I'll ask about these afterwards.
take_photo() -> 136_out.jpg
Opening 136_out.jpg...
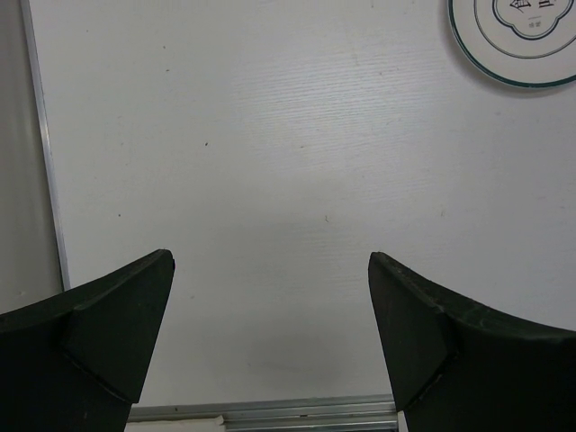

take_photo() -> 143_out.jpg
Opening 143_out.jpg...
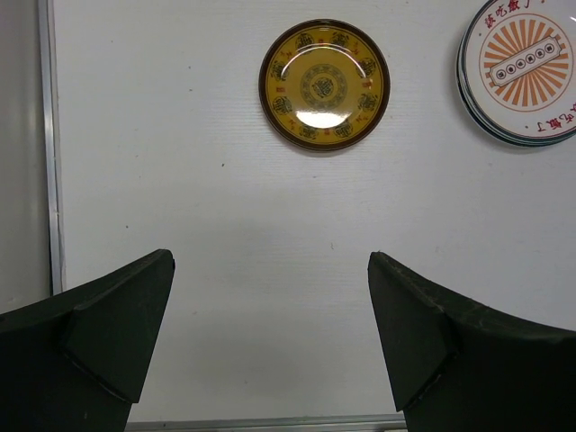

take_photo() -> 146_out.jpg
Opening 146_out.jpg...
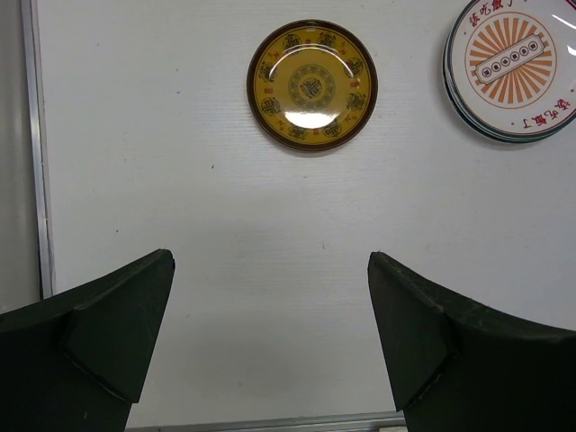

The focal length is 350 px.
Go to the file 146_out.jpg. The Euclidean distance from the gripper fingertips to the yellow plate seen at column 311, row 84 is 32 centimetres.
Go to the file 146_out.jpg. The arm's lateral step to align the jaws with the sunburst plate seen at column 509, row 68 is 27 centimetres right.
